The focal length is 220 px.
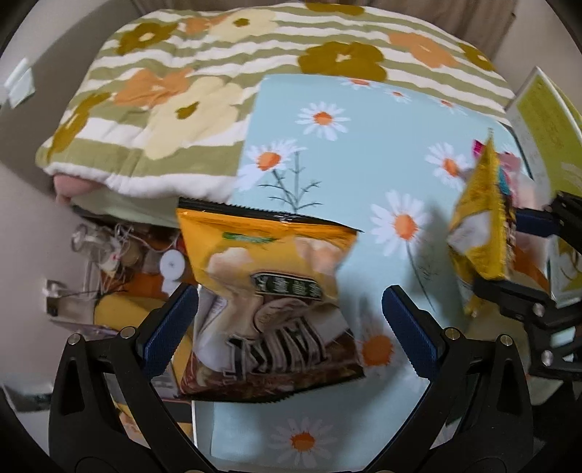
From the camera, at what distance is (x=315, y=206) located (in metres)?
0.180

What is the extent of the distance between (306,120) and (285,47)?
555 mm

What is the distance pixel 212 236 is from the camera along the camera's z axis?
111mm

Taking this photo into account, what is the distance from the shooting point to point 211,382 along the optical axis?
8.6 centimetres

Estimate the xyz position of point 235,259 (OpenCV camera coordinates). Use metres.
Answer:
(-0.025, 0.017, 0.100)

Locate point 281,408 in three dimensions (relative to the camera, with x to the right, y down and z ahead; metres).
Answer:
(-0.007, 0.143, 0.130)

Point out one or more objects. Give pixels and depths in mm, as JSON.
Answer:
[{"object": "flowered quilt", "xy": [217, 72], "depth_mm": 510}, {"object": "orange-and-brown snack bag", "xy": [270, 301], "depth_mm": 95}]

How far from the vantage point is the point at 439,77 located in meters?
0.492

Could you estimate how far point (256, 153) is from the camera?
0.198 meters

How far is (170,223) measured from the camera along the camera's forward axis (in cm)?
61.0

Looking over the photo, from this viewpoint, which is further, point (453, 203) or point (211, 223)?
point (453, 203)

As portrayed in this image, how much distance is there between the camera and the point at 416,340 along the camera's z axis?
0.071m

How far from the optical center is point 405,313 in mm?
83

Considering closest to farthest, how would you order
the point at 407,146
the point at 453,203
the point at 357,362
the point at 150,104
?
the point at 357,362
the point at 453,203
the point at 407,146
the point at 150,104

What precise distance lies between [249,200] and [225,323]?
0.112 meters

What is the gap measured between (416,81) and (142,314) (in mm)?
1002

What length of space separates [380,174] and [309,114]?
0.313 ft
